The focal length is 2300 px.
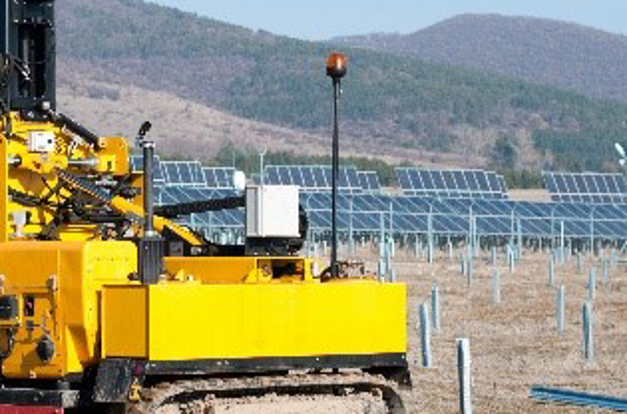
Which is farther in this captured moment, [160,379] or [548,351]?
[548,351]

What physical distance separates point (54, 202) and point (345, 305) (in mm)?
2630

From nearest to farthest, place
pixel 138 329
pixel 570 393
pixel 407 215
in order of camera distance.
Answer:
1. pixel 138 329
2. pixel 570 393
3. pixel 407 215

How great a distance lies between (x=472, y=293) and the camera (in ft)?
158

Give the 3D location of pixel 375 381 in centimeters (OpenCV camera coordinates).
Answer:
(49, 139, 1834)

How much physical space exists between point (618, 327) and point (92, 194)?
67.8 ft

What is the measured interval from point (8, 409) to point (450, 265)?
47362mm

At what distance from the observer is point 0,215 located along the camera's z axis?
18560 millimetres

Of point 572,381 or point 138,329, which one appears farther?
point 572,381

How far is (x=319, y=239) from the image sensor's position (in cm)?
7203

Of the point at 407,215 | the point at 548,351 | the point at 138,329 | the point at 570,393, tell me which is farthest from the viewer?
the point at 407,215

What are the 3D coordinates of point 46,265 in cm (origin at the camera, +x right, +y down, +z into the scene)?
(-207, 46, 1780)

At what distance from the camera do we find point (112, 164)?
63.8 feet

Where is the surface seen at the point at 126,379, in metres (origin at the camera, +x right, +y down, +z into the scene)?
(-1.41, 1.30, 17.30)

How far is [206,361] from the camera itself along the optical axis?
17.5 meters

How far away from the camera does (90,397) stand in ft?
58.1

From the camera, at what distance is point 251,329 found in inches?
696

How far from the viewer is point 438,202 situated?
77.3m

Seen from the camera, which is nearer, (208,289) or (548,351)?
(208,289)

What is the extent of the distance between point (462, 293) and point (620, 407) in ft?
79.9

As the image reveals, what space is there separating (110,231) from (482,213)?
58.4 metres

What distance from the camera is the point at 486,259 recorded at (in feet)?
236

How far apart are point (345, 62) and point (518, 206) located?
61.5 metres
